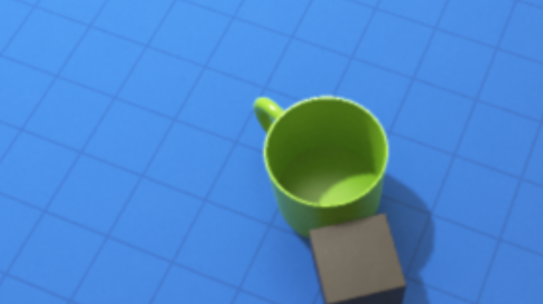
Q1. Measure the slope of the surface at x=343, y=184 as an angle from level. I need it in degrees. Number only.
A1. 0

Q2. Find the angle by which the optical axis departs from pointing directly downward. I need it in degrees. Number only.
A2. 29

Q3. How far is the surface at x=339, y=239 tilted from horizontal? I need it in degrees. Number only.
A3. 0

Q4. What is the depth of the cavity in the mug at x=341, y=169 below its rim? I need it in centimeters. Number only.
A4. 7

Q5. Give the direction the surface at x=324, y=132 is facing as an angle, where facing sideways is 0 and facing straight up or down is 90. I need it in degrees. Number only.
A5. 2

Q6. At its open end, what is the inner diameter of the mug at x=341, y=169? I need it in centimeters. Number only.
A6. 8

